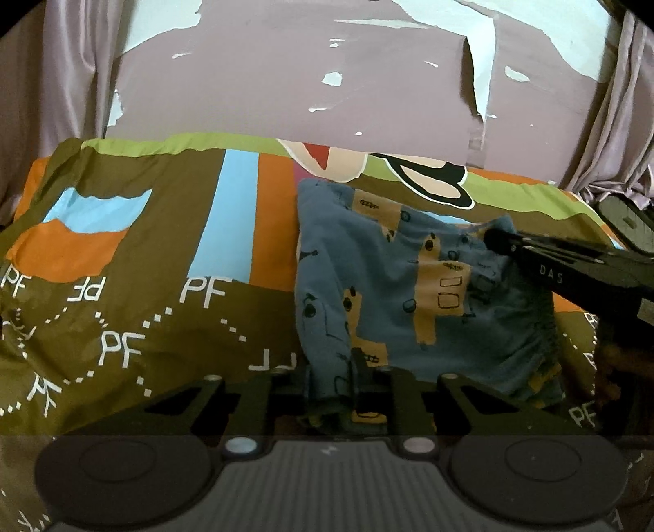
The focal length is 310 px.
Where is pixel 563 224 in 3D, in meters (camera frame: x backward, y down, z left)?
(-0.376, -0.095, -0.371)

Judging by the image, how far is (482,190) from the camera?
1.330 ft

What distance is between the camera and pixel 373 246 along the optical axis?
0.202m

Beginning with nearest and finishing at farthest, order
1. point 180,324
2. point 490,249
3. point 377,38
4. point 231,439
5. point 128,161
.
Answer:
point 231,439 < point 180,324 < point 490,249 < point 128,161 < point 377,38

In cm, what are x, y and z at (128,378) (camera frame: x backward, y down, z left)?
(-15.1, 5.7, 12.4)

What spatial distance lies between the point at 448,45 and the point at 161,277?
491 millimetres

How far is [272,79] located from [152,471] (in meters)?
0.442

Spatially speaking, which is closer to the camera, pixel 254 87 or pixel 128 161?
pixel 128 161

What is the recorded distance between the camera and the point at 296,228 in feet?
0.896

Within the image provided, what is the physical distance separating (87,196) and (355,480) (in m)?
0.376

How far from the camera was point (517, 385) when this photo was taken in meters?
0.165

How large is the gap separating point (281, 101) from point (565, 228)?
0.468 metres

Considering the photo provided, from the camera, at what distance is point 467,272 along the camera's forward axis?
0.201 metres

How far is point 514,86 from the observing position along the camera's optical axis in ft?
1.265

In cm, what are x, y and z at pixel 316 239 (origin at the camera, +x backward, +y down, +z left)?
(-19.1, -2.8, 0.9)

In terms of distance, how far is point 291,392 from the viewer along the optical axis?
0.319 feet

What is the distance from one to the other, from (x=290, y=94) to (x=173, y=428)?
16.90 inches

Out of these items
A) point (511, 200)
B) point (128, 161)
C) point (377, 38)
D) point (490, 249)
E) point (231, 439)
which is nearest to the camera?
point (231, 439)

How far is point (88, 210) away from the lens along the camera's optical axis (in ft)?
0.806

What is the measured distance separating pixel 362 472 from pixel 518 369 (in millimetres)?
170

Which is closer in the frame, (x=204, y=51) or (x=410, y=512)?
(x=410, y=512)

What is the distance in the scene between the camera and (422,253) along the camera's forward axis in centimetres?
21.9

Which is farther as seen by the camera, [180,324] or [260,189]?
[260,189]
